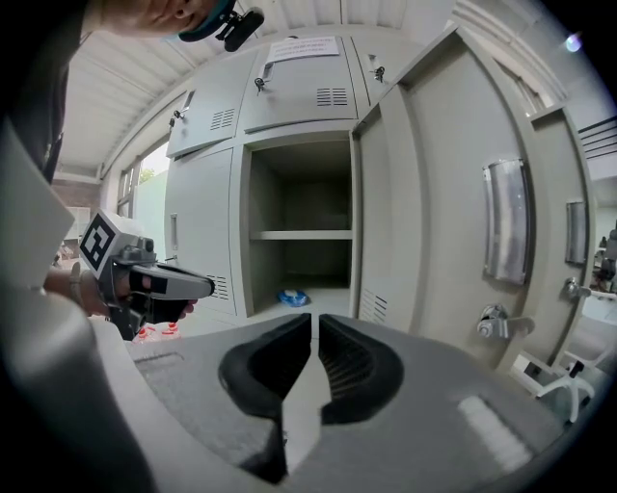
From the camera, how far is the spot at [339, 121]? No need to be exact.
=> 25 centimeters
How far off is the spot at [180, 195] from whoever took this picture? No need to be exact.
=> 33 centimeters
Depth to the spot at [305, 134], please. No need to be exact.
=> 27 centimeters
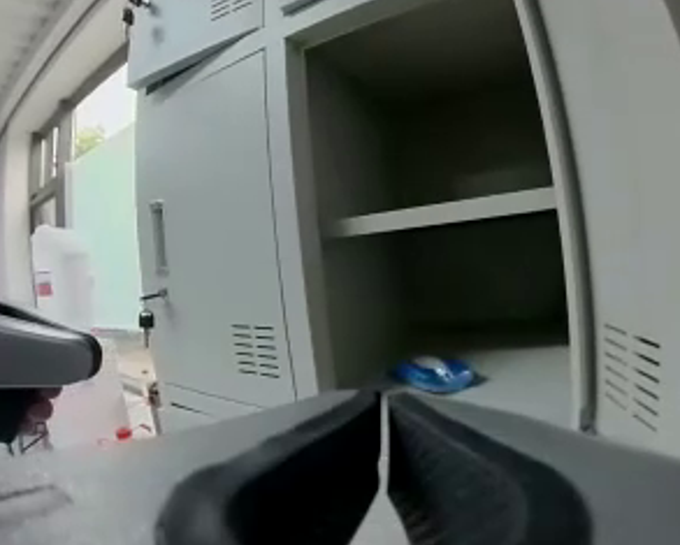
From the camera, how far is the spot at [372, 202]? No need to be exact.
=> 56 centimeters
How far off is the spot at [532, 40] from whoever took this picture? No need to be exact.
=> 22 centimeters
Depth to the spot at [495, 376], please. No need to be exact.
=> 41 centimeters
